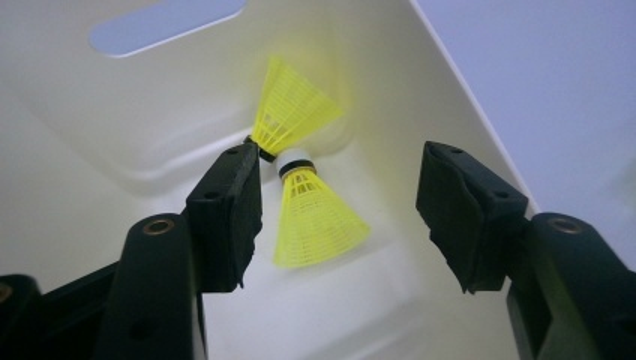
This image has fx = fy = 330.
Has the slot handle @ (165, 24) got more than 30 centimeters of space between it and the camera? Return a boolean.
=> false
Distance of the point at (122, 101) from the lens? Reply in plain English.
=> 20.1 centimeters, roughly.
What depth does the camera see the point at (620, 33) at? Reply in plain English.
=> The camera is 29.5 centimeters from the point at (620, 33).
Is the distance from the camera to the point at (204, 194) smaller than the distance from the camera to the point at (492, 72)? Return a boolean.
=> true
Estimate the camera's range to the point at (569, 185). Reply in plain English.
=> That's 26.5 centimeters.
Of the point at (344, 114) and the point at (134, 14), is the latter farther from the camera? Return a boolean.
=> false
